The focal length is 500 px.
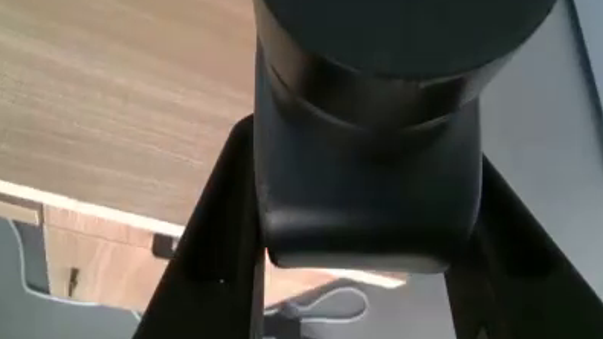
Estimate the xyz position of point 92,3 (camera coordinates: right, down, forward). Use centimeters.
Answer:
(-20.8, -16.5, 49.0)

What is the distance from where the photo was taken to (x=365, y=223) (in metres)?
0.086

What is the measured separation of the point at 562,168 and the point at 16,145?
1.765 m

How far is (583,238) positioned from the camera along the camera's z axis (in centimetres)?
168.3

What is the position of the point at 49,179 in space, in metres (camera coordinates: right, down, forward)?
(-0.210, 0.008, 0.415)

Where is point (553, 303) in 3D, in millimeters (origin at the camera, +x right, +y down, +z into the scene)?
(40, 21, 80)

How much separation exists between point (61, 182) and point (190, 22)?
222 millimetres

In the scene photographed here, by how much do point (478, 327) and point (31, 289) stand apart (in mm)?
1042

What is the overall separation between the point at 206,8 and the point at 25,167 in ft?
0.844

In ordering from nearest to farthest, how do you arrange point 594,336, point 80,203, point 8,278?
1. point 594,336
2. point 80,203
3. point 8,278

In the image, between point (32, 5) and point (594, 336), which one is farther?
point (32, 5)

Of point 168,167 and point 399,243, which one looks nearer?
point 399,243

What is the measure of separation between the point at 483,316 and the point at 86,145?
417 millimetres

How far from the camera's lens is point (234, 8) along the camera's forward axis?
566mm

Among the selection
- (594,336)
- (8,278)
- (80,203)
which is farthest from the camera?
(8,278)

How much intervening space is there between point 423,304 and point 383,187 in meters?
1.348

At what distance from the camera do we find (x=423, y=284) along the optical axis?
1373mm

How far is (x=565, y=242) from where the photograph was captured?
1643 millimetres

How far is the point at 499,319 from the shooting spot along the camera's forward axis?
0.261 ft

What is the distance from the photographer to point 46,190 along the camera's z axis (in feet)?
1.350

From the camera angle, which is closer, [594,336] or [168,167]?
[594,336]

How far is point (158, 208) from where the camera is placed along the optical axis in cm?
44.7

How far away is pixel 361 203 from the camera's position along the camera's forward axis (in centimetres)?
8.5
